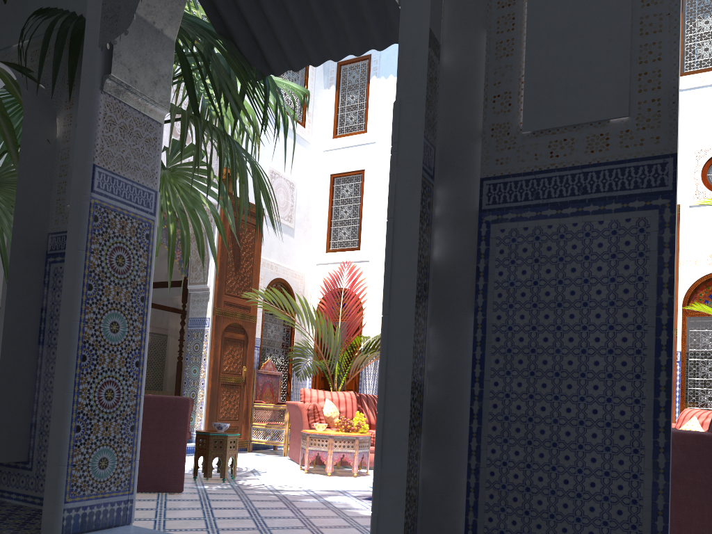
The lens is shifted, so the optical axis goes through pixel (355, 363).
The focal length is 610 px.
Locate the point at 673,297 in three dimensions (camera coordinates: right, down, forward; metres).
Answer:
(0.73, -0.15, 1.40)

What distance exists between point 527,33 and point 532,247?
579 millimetres

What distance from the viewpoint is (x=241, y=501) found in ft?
10.7

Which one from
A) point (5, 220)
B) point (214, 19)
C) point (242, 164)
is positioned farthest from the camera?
point (5, 220)

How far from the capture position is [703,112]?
18.2ft

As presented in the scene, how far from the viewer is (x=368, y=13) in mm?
2548

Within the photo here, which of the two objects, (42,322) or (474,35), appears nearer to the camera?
(474,35)

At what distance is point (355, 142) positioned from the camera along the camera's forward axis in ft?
23.9

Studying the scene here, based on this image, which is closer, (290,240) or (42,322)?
(42,322)

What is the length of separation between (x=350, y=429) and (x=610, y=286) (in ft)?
11.9

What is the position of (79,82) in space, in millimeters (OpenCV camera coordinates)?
(-1126, -1144, 2481)

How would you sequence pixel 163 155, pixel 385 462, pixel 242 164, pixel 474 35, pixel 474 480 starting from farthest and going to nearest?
pixel 163 155 → pixel 242 164 → pixel 474 35 → pixel 474 480 → pixel 385 462

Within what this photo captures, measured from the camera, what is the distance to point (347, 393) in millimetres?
5793

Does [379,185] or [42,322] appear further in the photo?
[379,185]

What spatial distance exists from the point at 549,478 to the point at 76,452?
4.73ft

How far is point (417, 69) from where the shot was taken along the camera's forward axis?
1440 mm

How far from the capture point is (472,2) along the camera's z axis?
1713 mm

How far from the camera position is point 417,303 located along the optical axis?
162cm

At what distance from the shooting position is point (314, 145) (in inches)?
292

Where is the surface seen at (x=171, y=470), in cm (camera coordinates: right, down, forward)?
(-102, 59, 335)

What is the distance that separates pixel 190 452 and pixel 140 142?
3900mm

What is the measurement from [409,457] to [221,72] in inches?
79.4

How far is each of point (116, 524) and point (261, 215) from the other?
1.47 m
